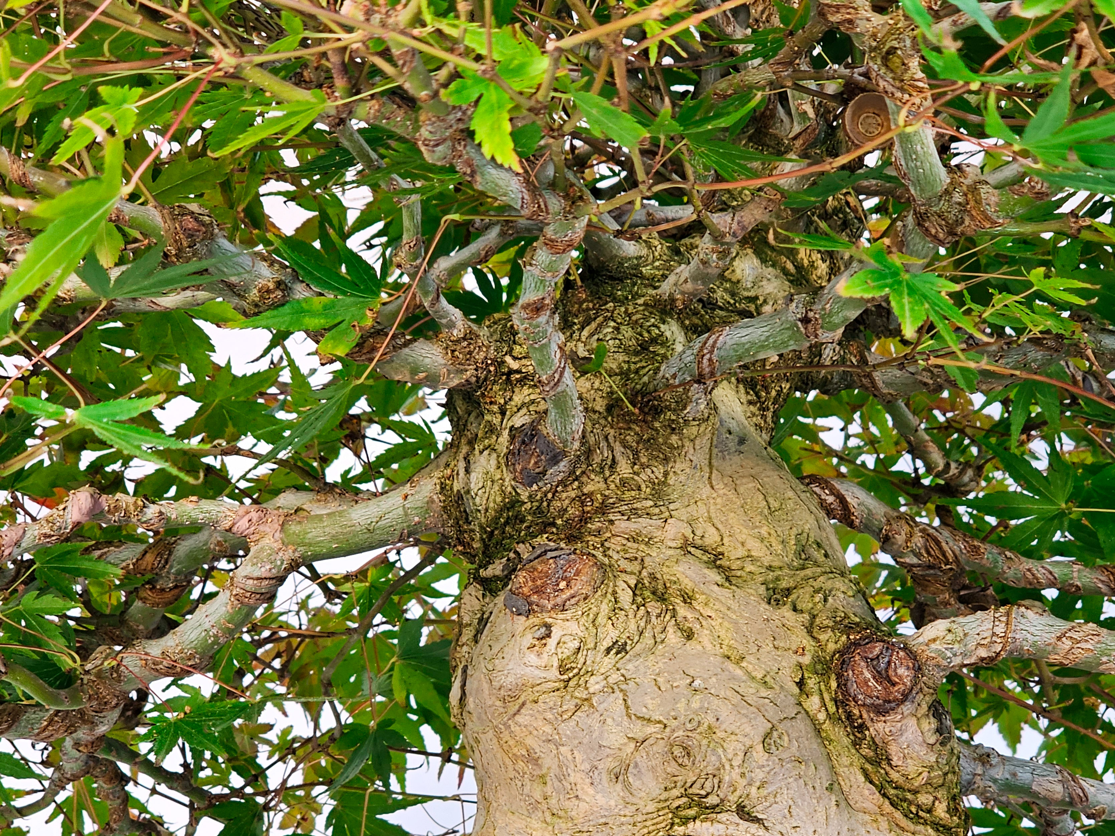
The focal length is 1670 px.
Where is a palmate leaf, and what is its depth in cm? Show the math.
Position in the image: (114, 427)
Endpoints: (9, 396), (199, 448)
Apparent size = √((199 - 9)² + (448 - 396)²) = 197 px
Physical size ≈ 4.1 cm
Distance = focal length · physical size / apparent size = 1670 · 4.1 / 197 = 34.8 cm
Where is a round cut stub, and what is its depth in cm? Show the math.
Position in the image: (557, 580)
Endpoints: (510, 592), (602, 570)
Apparent size = √((602 - 510)² + (592 - 570)²) = 95 px
Physical size ≈ 2.5 cm
Distance = focal length · physical size / apparent size = 1670 · 2.5 / 95 = 43.9 cm
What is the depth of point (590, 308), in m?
0.514
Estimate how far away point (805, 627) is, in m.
0.460
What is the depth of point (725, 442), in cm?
49.9
